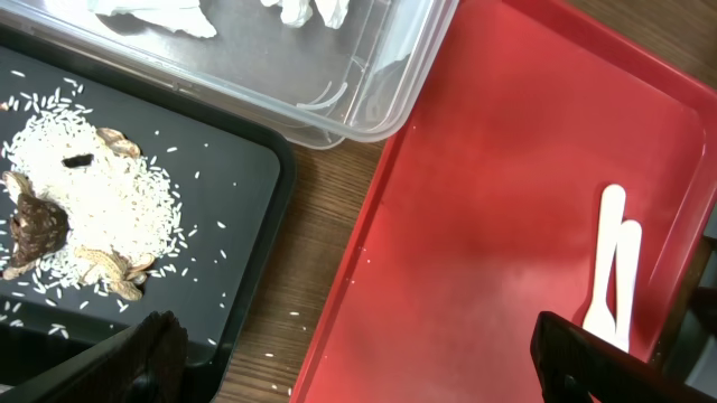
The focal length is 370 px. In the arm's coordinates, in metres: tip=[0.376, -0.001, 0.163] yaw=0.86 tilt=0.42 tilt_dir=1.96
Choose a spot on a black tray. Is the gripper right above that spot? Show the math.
Black tray: at (248, 157)
Going straight down, the gripper lands at: (310, 229)
Offset right in the image ≈ -0.044 m
Offset up in the image ≈ 0.051 m
Image right, in the arm's axes = (cos(yaw), sin(yaw)) = (cos(0.86), sin(0.86)) = (0.652, 0.758)
Image up, in the arm's axes = (-sin(yaw), cos(yaw)) = (-0.758, 0.652)
Move = offset right · image right + offset up · image up = -0.044 · (0.652, 0.758) + 0.051 · (-0.758, 0.652) = (-0.067, 0.000) m
Goal = tip + move = (0.376, -0.001) + (-0.067, 0.000) = (0.309, -0.001) m
Length of the move = √((-0.067)² + 0.000²) = 0.067 m
Lined up (within 0.02 m)? 0.067 ≥ 0.02, so no
